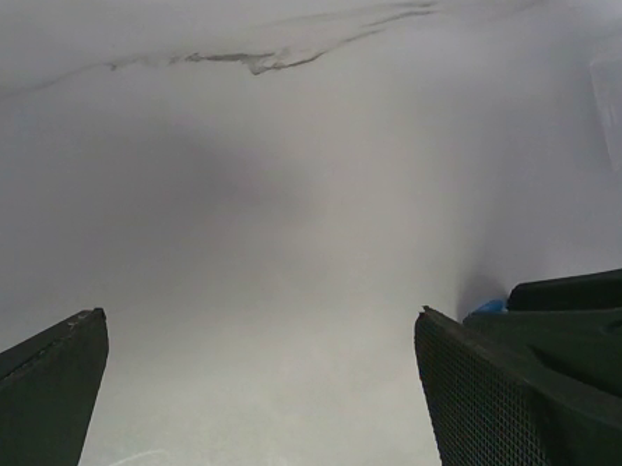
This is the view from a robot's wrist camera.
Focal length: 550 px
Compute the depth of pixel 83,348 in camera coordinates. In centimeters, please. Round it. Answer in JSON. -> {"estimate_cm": 13}
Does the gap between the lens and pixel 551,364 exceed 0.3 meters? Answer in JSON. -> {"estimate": false}
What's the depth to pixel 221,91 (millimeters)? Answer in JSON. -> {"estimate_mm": 185}
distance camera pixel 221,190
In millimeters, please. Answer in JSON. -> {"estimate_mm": 185}
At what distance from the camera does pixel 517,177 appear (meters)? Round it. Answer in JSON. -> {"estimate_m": 0.27}
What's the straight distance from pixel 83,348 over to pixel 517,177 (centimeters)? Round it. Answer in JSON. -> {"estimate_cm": 21}
